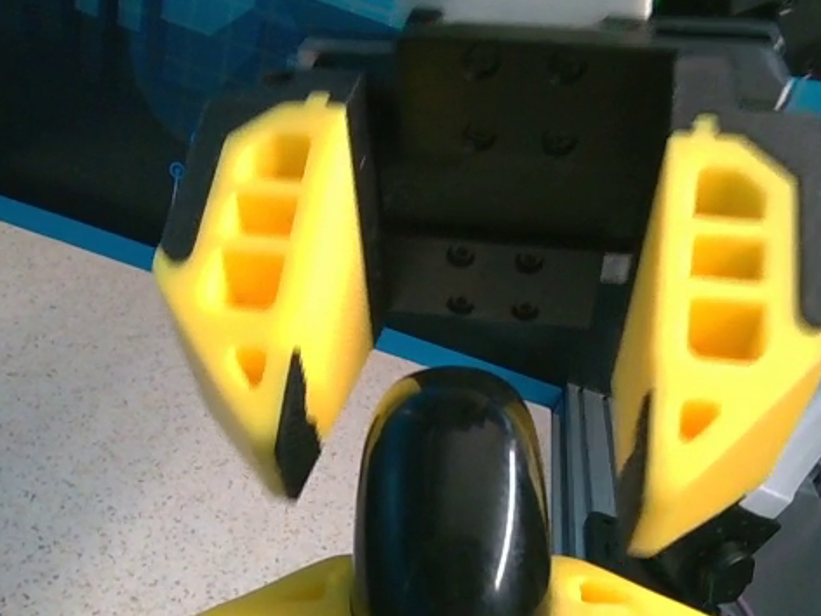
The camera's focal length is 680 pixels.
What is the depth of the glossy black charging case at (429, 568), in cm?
6.6
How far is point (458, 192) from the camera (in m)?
0.149
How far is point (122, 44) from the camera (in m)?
0.659
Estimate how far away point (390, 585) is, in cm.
6.2
